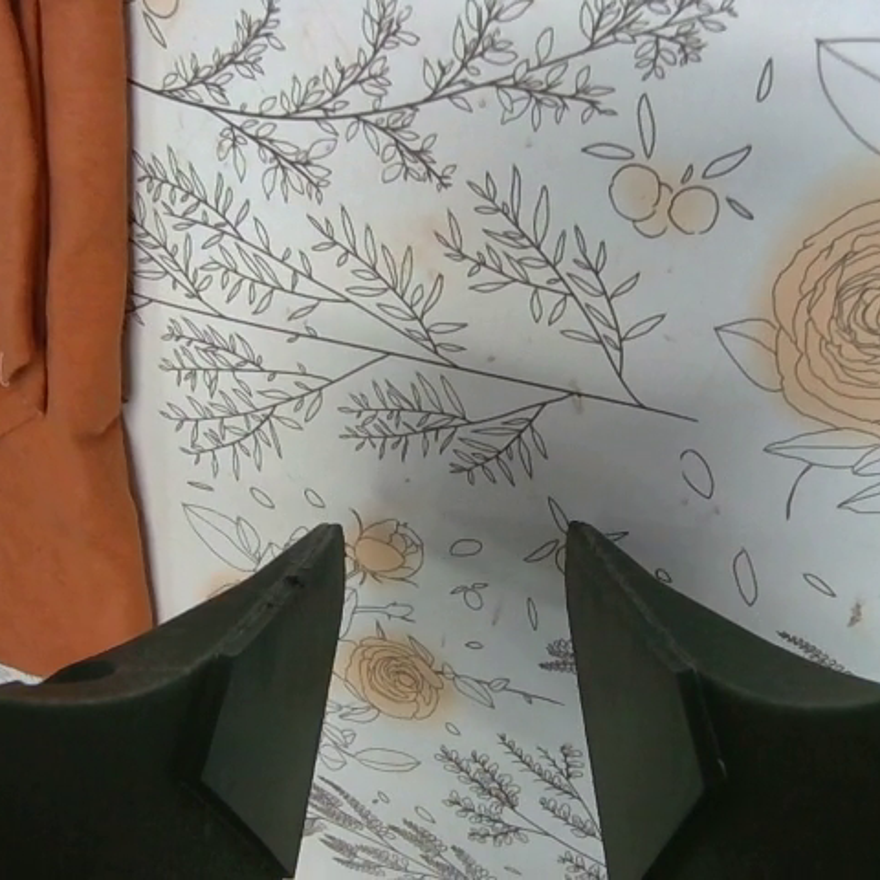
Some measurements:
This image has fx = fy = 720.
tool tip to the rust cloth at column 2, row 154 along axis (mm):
64
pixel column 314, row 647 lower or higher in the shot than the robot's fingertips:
lower
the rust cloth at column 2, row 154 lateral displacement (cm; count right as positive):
-9.7
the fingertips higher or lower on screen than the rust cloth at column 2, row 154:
lower
